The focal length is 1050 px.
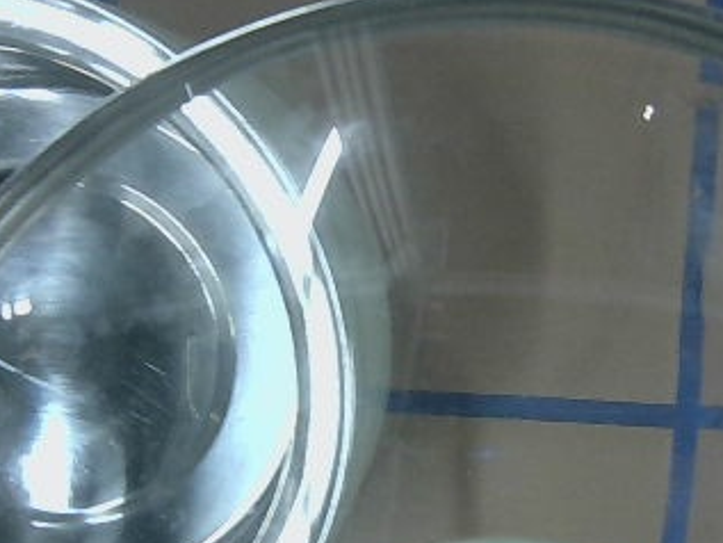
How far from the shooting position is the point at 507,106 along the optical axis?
42.0cm

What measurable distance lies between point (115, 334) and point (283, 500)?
0.104 metres

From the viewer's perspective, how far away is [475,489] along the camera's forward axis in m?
0.432

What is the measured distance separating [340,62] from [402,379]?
0.129 metres

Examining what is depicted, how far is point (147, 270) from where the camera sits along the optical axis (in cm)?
37.7

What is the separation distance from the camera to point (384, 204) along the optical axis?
0.426 m

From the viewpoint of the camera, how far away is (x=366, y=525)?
0.436 m

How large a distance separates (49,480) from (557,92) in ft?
0.791

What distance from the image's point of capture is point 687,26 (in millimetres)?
181

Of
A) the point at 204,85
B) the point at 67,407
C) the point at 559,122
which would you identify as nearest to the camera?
the point at 204,85

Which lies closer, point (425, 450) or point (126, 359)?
point (126, 359)

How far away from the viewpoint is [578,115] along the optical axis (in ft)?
1.372

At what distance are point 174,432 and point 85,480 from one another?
0.116 feet

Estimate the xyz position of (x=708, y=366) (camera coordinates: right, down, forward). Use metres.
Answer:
(0.141, 0.038, 0.420)

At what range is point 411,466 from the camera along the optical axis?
1.421 feet

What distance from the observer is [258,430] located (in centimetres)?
39.4

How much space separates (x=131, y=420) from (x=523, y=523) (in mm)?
165

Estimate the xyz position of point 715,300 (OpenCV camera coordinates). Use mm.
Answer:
(143, 11, 419)

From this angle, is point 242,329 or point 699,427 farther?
point 699,427

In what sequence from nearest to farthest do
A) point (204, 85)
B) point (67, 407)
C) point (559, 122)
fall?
point (204, 85) < point (67, 407) < point (559, 122)

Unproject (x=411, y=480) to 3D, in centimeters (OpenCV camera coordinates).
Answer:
(2.1, 8.7, 43.4)

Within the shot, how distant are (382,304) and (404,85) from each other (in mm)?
88

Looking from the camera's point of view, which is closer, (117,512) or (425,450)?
(117,512)
